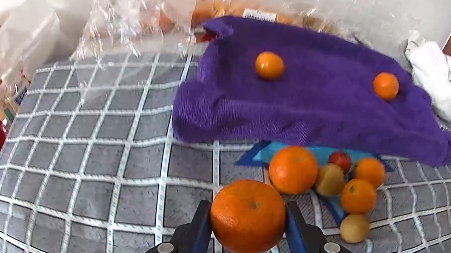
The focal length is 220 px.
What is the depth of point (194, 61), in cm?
25.0
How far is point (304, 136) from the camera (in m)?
0.20
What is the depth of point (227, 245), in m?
0.10
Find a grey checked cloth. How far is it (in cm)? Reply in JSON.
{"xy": [96, 178], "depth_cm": 15.3}
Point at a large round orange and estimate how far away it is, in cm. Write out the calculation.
Position in the image: (248, 210)
Edges: (210, 217), (285, 217)
Apparent size = 285 - 210 = 75 px
Physical size ≈ 3.7 cm
Depth = focal length * physical size / apparent size = 220 * 3.7 / 75 = 10.9 cm
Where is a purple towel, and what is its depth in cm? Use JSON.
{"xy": [323, 101], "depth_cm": 24.7}
